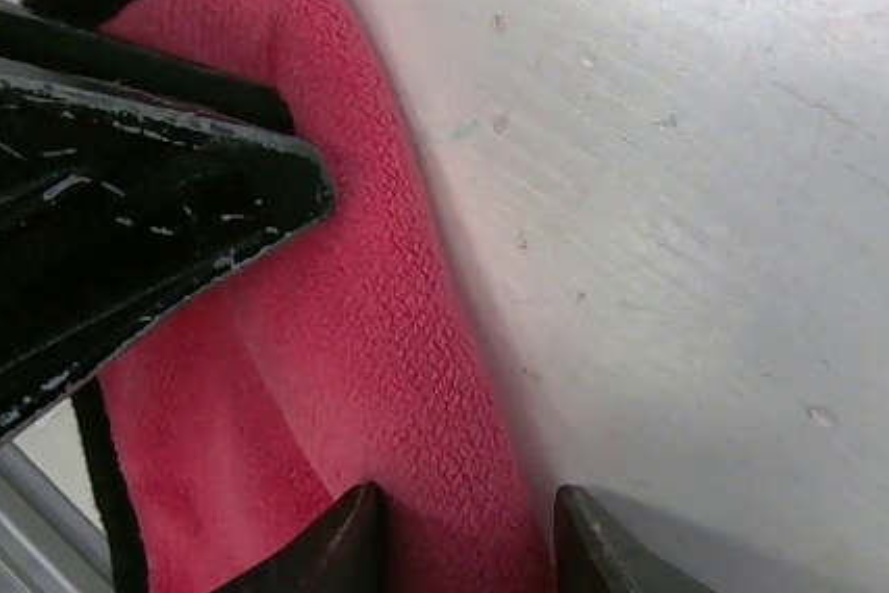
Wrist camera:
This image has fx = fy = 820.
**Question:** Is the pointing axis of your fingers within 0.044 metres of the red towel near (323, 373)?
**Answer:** yes

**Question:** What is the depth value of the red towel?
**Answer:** Close to 0.148 metres.

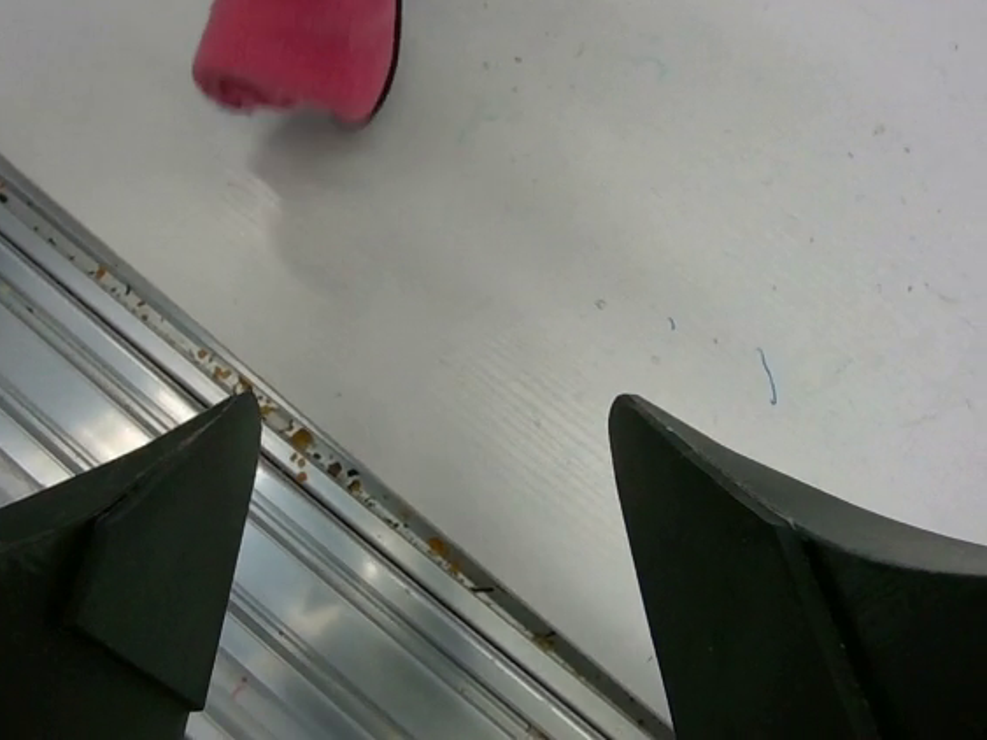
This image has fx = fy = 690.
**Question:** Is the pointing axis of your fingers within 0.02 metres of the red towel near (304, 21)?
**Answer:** no

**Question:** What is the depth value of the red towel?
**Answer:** Close to 0.227 metres.

